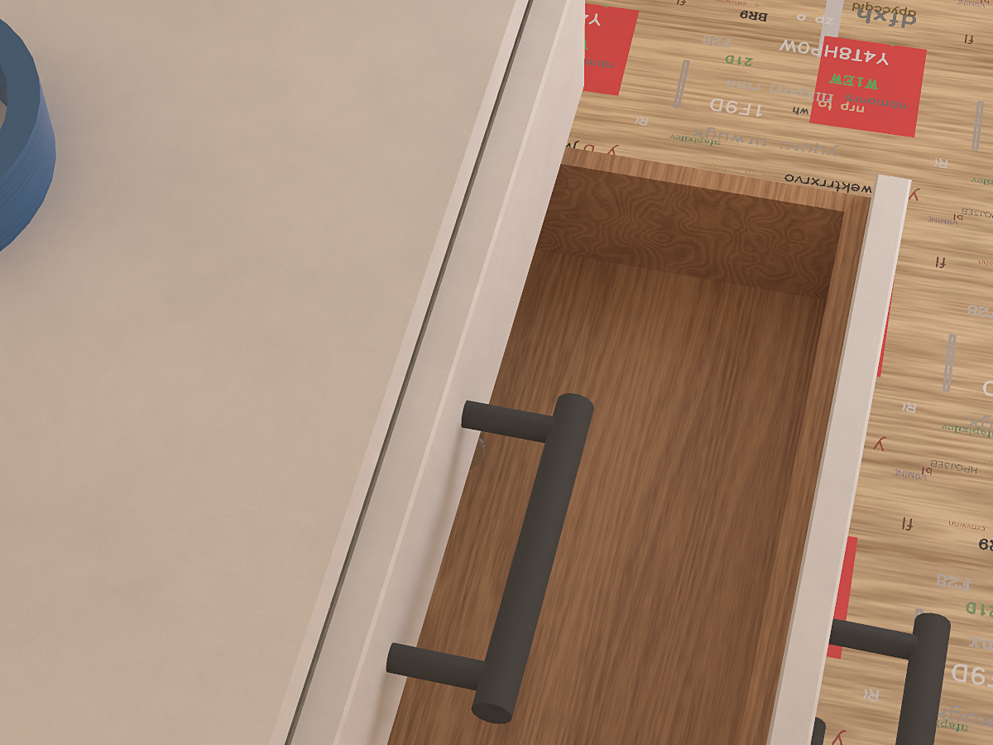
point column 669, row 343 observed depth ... 79.2 centimetres
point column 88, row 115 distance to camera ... 64.9 centimetres
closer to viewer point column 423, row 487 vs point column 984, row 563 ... point column 423, row 487
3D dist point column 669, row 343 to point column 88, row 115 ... 23.7 centimetres
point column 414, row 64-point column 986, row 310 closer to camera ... point column 414, row 64
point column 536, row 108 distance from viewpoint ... 67.1 centimetres
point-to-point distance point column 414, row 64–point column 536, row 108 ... 4.0 centimetres
